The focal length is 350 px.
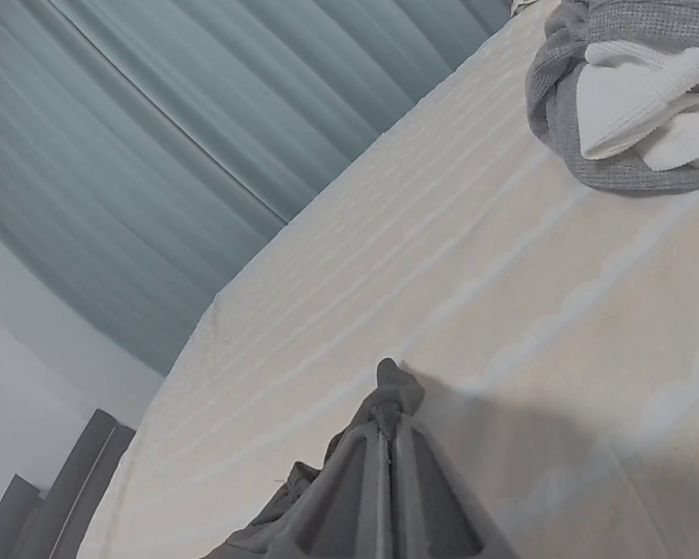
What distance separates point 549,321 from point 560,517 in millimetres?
103

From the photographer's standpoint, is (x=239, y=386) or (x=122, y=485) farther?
(x=122, y=485)

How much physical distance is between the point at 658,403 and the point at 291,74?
4.709ft

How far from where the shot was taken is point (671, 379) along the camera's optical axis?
0.107 m

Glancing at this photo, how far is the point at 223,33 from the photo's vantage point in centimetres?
112.7

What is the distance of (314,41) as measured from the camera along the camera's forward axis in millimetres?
1134

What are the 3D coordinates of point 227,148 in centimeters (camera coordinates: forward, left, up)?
(139.6, 53.6, 55.5)

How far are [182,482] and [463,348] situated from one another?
0.448 m

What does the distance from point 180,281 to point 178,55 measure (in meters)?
1.159

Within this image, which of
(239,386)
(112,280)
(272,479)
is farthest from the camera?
(112,280)

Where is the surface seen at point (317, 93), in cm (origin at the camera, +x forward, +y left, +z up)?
(124.7, 13.6, 72.3)

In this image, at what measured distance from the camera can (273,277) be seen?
2.605ft

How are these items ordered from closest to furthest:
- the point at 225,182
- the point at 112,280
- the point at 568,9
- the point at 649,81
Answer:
the point at 649,81
the point at 568,9
the point at 225,182
the point at 112,280

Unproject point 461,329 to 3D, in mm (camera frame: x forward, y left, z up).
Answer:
(232, -77, -35)

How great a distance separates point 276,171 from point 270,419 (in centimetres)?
125.8

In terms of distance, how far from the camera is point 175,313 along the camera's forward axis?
199.6 centimetres

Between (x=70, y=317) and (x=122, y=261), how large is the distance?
731 millimetres

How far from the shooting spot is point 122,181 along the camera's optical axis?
1.517 m

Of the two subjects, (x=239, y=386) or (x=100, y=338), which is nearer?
(x=239, y=386)

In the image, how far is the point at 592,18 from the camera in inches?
5.58

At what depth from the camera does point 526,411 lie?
157 mm

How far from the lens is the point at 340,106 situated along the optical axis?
4.159 feet

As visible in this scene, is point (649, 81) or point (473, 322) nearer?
point (649, 81)
